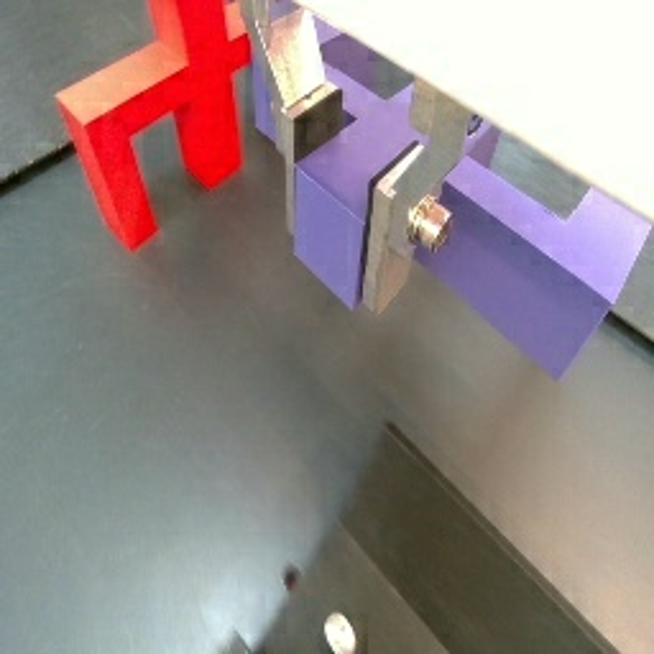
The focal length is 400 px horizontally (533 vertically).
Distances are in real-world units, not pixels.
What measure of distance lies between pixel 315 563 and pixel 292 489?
2.9 centimetres

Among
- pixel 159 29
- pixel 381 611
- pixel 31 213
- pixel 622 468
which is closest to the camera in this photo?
pixel 381 611

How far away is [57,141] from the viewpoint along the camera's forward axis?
0.920 ft

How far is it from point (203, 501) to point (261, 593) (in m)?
0.041

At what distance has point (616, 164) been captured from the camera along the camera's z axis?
0.202 ft

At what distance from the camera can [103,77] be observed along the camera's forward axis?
0.215 meters

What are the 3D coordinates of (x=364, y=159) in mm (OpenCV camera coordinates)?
(16, -46, 143)

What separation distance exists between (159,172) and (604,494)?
1.001 feet

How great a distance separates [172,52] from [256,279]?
109 mm

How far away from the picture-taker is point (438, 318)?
23.6 centimetres

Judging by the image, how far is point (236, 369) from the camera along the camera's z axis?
8.45 inches

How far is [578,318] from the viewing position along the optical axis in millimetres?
125

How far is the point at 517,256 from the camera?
132 mm

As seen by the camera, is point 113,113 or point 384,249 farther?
point 113,113

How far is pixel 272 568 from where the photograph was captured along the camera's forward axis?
0.171 m

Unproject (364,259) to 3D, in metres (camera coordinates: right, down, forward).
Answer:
(0.015, -0.018, 0.135)

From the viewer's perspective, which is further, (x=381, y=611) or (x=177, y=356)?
(x=177, y=356)

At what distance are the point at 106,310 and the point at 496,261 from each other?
0.206 m

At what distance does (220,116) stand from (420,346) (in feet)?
0.547

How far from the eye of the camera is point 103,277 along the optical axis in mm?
240

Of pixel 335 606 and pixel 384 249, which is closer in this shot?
pixel 384 249

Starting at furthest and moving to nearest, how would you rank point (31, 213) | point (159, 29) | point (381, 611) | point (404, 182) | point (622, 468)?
point (31, 213) > point (159, 29) > point (622, 468) > point (381, 611) > point (404, 182)

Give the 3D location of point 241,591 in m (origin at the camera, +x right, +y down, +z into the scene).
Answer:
(-0.033, 0.082, 0.166)
